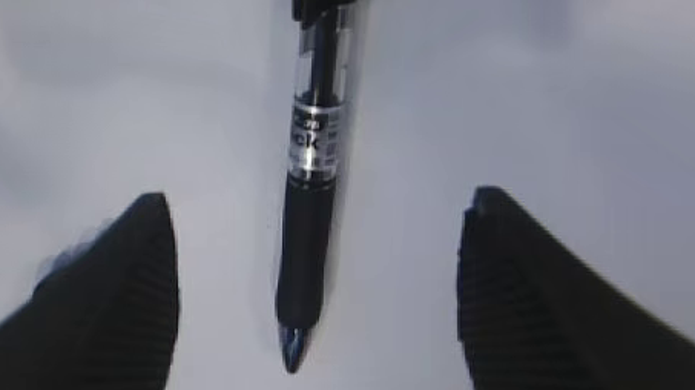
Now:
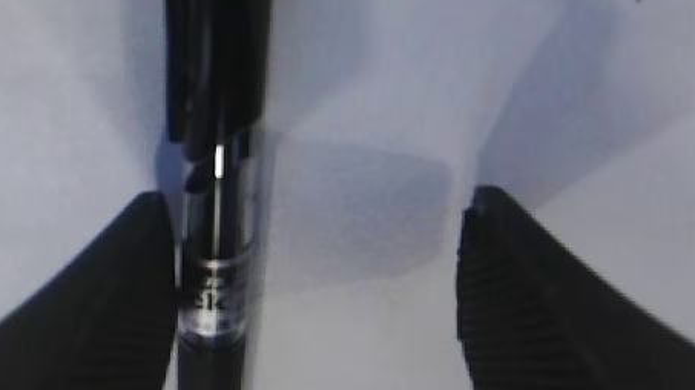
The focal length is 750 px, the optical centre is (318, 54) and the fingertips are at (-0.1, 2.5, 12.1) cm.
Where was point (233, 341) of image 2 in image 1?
[324, 180]
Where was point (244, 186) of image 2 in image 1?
[341, 54]
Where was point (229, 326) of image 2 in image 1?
[320, 165]
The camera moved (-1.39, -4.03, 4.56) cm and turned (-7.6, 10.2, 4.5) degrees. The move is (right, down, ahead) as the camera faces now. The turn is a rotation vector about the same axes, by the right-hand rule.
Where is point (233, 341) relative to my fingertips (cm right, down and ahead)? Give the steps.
Match in image 1: (324, 180)
Lens distortion: small
Without the rotation = (324, 180) rotated by (7.6, -10.2, -4.5) degrees = (196, 85)
Shift in y = 85 - 341 = -256 px
Pixels from centre = 85 - 54 = 31 px
Depth = (focal length * move down - pixels from centre * move ahead) / shift = (750 * (-4.03) - 31 * 4.56) / (-256) = (-3022.5 - 141.36) / (-256) = -3163.86 / (-256) = 12.4 cm
Right of the camera = (x - centre x) * depth / focal length = (233 - 318) * 12.4 / 750 = -1.4 cm
Down from the camera = (y - centre y) * depth / focal length = (341 - 54) * 12.4 / 750 = 4.7 cm
Offset = (right, down, depth) - fingertips = (-1.4, 4.7, 12.4) - (-0.1, 2.5, 12.1) = (-1.3, 2.2, 0.3) cm
Would the fingertips close on that exact spot? no
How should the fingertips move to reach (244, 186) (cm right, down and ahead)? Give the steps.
Match in image 1: (341, 54)
Lens distortion: small
Without the rotation = (341, 54) rotated by (7.6, -10.2, -4.5) degrees = (202, -43)
Shift in y = -43 - 186 = -229 px
Pixels from centre = -43 - 54 = -97 px
Depth = (focal length * move down - pixels from centre * move ahead) / shift = (750 * (-4.03) - (-97) * 4.56) / (-229) = (-3022.5 - (-442.32)) / (-229) = -2580.18 / (-229) = 11.3 cm
Right of the camera = (x - centre x) * depth / focal length = (244 - 318) * 11.3 / 750 = -1.1 cm
Down from the camera = (y - centre y) * depth / focal length = (186 - 54) * 11.3 / 750 = 2.0 cm
Offset = (right, down, depth) - fingertips = (-1.1, 2.0, 11.3) - (-0.1, 2.5, 12.1) = (-1.0, -0.5, -0.8) cm
Would the fingertips close on that exact spot? yes
